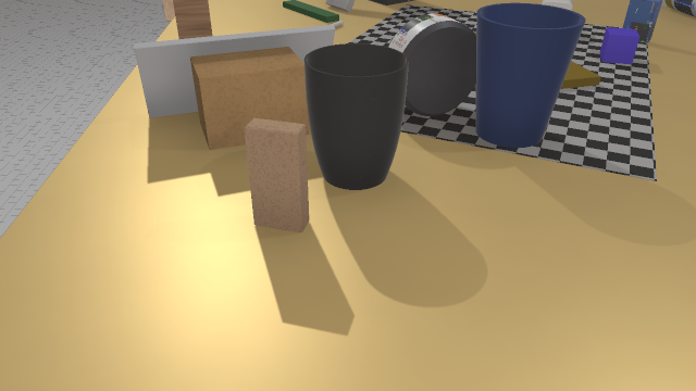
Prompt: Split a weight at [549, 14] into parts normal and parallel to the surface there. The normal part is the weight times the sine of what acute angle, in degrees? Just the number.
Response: 7

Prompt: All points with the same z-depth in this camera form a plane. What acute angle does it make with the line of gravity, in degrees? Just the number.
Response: 32

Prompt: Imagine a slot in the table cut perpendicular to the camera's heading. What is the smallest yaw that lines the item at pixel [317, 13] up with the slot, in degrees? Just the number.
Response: 52

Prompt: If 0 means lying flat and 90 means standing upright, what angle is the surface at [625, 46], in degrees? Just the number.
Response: 90

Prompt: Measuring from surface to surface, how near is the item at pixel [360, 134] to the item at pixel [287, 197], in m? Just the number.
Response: 0.036

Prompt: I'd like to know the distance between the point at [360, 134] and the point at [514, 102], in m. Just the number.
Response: 0.140

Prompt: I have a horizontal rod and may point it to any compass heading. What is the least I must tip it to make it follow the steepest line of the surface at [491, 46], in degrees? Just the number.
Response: 83

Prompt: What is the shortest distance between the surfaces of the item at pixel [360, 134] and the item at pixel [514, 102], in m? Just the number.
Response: 0.077

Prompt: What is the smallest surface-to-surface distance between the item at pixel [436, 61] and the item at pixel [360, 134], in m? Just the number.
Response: 0.062

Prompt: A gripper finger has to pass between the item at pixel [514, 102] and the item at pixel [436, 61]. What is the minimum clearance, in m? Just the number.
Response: 0.015

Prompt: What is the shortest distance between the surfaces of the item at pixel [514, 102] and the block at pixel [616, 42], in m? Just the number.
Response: 0.212

